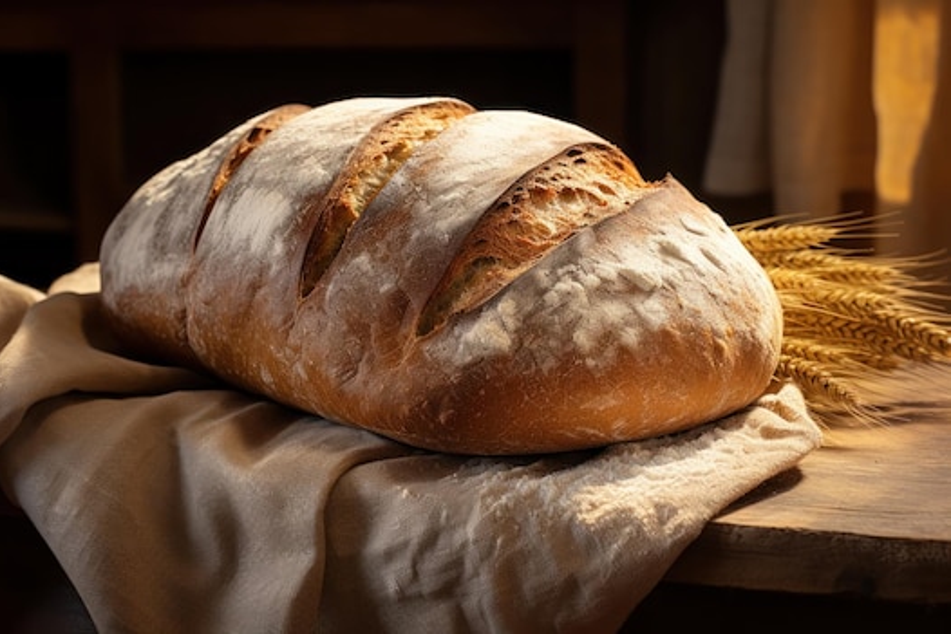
- Distance (the loaf of bread at x=443, y=277, the spot at x=277, y=492): 10 centimetres
- the spot at x=154, y=510 to the spot at x=485, y=492 straight line: 13 centimetres
- camera-to-loaf of bread at x=443, y=277 distance: 90 centimetres
